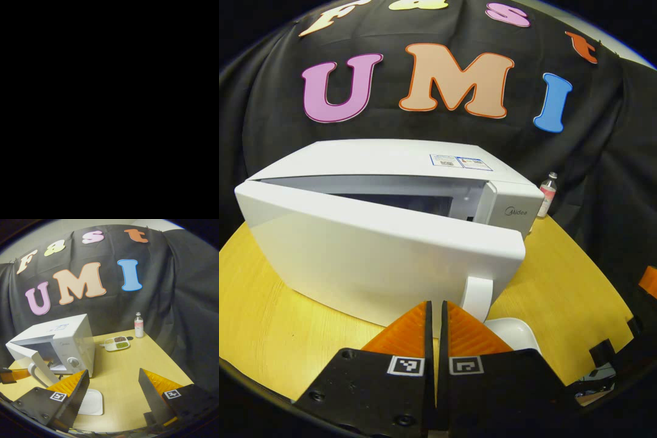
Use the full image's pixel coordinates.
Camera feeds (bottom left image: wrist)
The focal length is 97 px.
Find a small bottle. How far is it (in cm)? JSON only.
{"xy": [138, 325], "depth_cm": 60.2}
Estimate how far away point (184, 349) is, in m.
0.684
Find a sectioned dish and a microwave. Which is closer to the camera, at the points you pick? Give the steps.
Sectioned dish: pixel (117, 343), depth ≈ 61.8 cm
Microwave: pixel (69, 334), depth ≈ 28.7 cm
Comparison: 28.7 < 61.8
Answer: microwave
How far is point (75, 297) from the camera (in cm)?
62.7
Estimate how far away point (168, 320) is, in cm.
76.2
